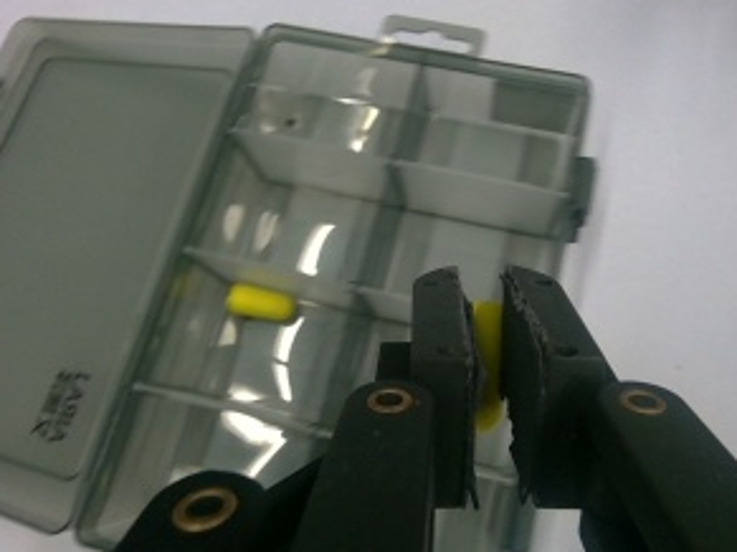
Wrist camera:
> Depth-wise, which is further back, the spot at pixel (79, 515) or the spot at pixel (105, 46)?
the spot at pixel (105, 46)
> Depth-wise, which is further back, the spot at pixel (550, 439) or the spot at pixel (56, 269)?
the spot at pixel (56, 269)
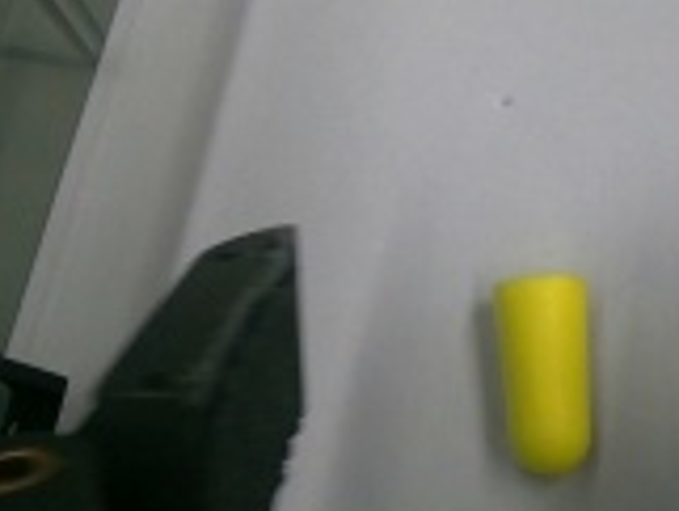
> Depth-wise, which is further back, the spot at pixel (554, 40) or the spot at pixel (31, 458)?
the spot at pixel (554, 40)
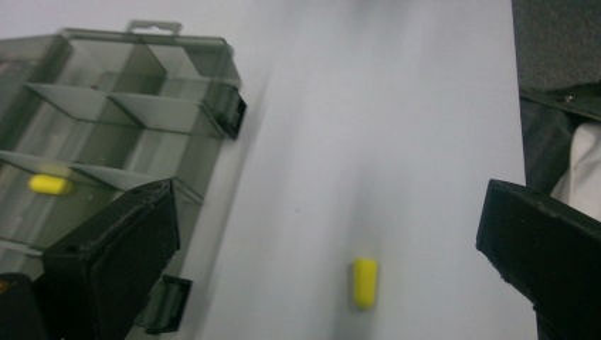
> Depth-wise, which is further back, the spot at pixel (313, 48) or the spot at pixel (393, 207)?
the spot at pixel (313, 48)
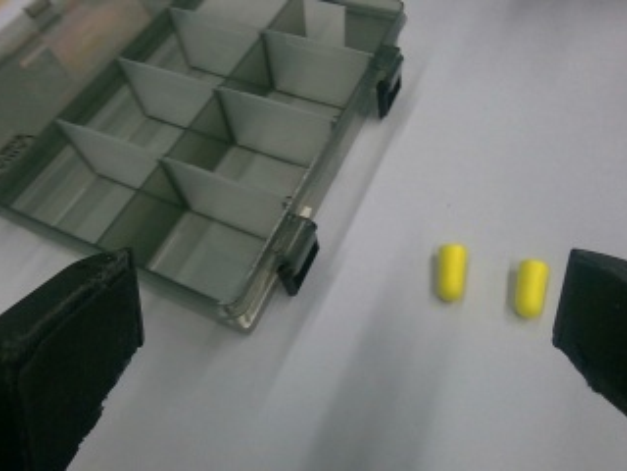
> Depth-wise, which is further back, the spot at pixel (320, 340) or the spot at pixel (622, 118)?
the spot at pixel (622, 118)
